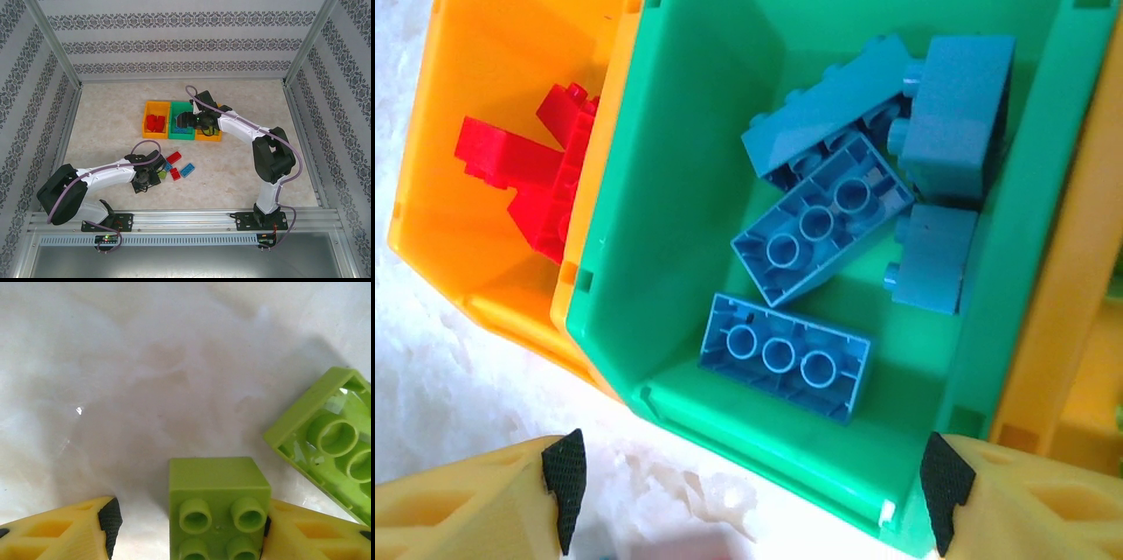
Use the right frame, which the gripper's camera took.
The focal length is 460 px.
[request] which closer to fingertip, the green bin at pixel (692,175) or the orange bin at pixel (470,70)
[reply] green bin
